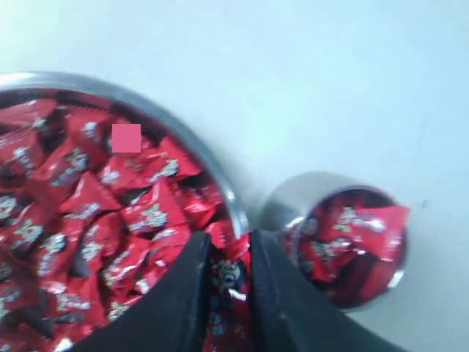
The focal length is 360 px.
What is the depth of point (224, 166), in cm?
25.0
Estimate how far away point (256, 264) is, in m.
0.098
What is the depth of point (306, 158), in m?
0.261
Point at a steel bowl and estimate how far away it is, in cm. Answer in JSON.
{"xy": [72, 88], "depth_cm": 19.6}
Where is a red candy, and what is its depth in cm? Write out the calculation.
Position in the image: (90, 199)
Endpoints: (72, 217), (104, 188)
Apparent span = sqrt((104 - 72)**2 + (217 - 188)**2) = 43 px
True span ~ 2.7 cm
Depth = focal length * true span / apparent span = 360 * 2.7 / 43 = 22.6 cm
